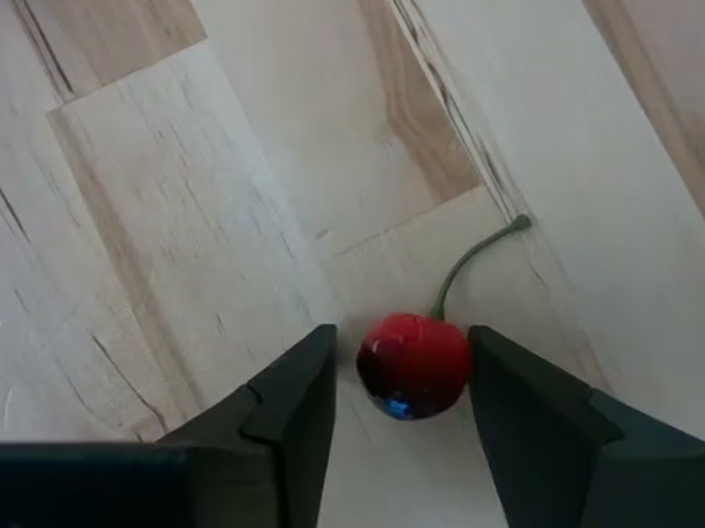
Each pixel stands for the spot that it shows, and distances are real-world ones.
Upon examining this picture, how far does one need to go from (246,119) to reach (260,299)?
0.040 metres

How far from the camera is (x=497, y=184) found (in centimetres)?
10.3

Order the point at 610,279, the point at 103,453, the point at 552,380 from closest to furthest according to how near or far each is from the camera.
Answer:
the point at 103,453 → the point at 552,380 → the point at 610,279

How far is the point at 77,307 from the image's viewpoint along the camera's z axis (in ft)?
0.342

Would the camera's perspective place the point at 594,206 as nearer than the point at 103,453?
No

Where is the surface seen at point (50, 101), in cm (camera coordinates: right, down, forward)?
(-6.8, -3.6, 10.8)

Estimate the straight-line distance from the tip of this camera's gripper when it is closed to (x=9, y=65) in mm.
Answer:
112

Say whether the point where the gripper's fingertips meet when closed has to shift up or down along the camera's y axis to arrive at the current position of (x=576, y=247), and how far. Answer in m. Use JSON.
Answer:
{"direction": "up", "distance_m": 0.024}

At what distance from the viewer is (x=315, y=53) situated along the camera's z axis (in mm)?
106

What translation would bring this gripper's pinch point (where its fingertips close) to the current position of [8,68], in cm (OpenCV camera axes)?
(-9.1, -6.5, 0.0)

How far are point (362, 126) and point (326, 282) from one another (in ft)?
0.114

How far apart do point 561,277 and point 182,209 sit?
0.084 m

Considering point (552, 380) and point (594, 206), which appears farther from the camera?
point (594, 206)

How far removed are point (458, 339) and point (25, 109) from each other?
108mm

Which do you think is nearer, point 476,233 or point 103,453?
point 103,453

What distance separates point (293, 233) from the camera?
104mm

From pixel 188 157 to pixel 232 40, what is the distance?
0.094 feet

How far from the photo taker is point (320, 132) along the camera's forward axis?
0.343ft

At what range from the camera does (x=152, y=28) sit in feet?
0.358

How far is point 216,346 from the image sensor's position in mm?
103

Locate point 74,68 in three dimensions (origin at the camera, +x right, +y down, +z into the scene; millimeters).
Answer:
(-63, -44, 109)

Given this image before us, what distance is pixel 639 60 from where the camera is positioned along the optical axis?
103 millimetres

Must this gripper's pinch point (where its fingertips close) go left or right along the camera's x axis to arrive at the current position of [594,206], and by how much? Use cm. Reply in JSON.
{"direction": "right", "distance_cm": 3.9}

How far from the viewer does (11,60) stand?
109 millimetres

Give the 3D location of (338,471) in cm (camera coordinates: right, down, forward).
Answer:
(-0.3, 4.5, 10.1)

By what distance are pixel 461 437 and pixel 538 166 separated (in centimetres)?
6.1

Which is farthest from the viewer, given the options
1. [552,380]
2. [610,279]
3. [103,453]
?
[610,279]
